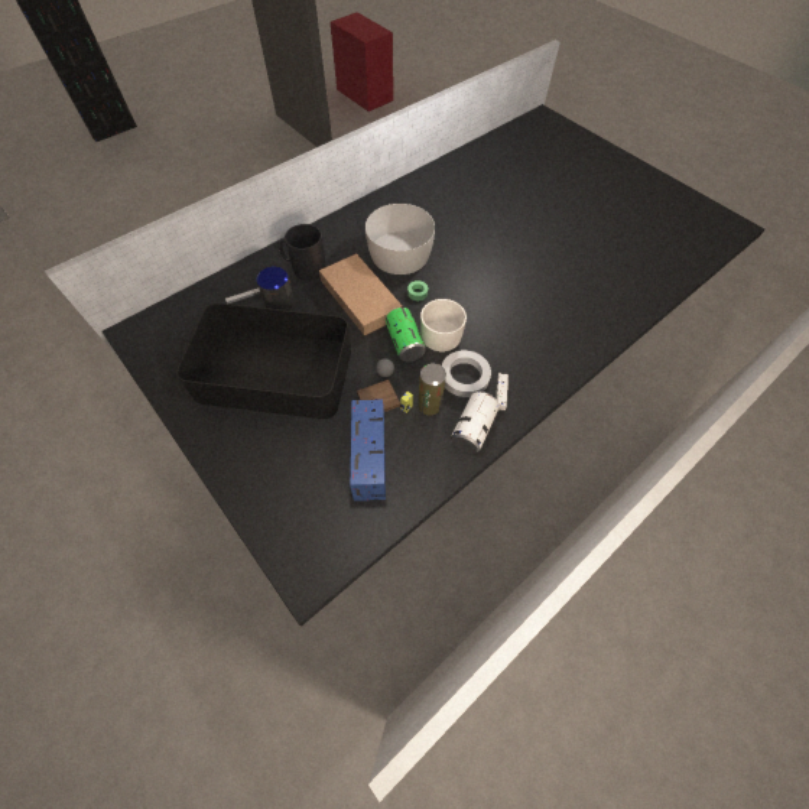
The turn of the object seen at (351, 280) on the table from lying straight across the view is 56°.
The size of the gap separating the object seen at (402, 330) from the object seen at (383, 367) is 0.021 m.
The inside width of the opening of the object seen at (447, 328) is 0.100 m.
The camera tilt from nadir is 30°.
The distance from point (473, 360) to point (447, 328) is 0.123 m.
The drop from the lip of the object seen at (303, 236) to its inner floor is 0.108 m.
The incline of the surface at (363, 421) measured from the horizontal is 0°.
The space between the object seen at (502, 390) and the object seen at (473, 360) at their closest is 0.018 m.
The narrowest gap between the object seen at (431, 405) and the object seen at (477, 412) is 0.052 m.
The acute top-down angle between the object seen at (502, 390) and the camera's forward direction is 7°.
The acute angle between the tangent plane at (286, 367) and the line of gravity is 90°.
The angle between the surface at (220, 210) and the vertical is 0°.
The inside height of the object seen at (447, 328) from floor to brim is 0.070 m.
